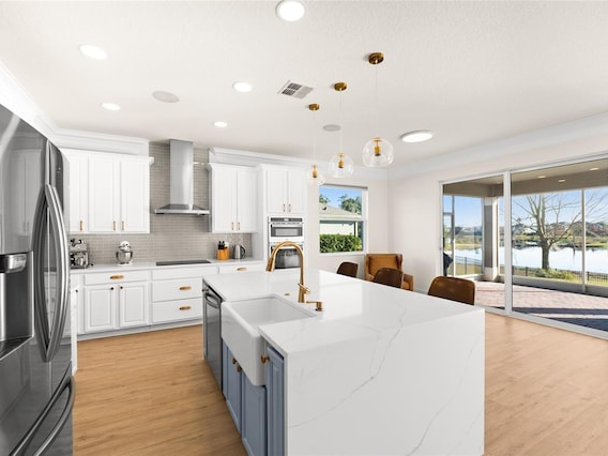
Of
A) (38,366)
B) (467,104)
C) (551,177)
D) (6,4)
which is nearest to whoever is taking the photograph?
(38,366)

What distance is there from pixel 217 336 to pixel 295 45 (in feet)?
7.47

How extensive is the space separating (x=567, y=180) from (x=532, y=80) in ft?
7.25

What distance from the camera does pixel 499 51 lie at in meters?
2.33

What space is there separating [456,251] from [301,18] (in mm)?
5030

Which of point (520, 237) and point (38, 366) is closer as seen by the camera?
point (38, 366)

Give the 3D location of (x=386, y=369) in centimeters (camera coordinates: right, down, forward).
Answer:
(36, 63, 136)

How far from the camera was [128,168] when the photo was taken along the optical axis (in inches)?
159

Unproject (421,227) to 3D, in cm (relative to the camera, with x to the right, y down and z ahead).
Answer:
(229, -1, 606)

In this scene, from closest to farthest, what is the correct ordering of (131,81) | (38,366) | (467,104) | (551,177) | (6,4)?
(38,366), (6,4), (131,81), (467,104), (551,177)

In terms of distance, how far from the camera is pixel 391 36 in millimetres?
2104

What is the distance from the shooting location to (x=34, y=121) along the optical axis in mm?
3123

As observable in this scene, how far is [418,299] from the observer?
6.39 feet

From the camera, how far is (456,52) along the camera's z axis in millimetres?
2326

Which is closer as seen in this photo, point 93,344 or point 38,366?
point 38,366

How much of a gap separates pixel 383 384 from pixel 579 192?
444cm

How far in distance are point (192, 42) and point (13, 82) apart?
5.83 feet

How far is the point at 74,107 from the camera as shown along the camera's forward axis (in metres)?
3.12

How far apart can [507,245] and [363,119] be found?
3.06m

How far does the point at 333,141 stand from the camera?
4.62m

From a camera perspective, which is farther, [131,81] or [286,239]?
[286,239]

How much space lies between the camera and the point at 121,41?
204 centimetres

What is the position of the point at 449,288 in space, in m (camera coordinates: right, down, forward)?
(1.14, 0.48, 2.44)
